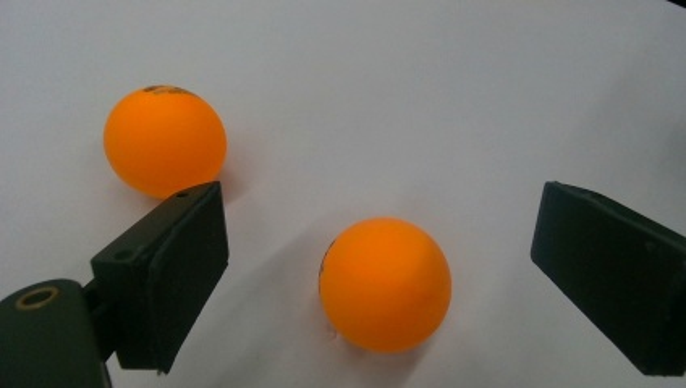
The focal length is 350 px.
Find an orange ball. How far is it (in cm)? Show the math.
Pixel: (384, 275)
Opposite edges: (385, 219), (385, 351)
Apparent span = 351 - 219 = 132 px
True span ≈ 3.8 cm
Distance = focal length * true span / apparent span = 350 * 3.8 / 132 = 10.1 cm
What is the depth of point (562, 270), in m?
0.087
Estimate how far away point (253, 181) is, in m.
0.147
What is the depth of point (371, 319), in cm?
9.5
